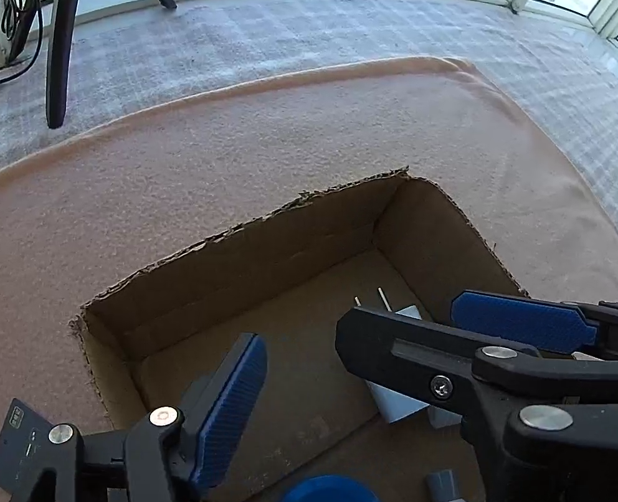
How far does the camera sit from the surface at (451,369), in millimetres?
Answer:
72 mm
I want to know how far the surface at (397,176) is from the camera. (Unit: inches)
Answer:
7.0 in
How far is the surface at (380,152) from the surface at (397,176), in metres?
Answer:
0.109 m
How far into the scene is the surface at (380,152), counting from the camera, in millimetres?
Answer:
279 mm
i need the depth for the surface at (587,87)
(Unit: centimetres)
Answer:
52.5 cm
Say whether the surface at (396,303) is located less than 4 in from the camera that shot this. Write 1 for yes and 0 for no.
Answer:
0
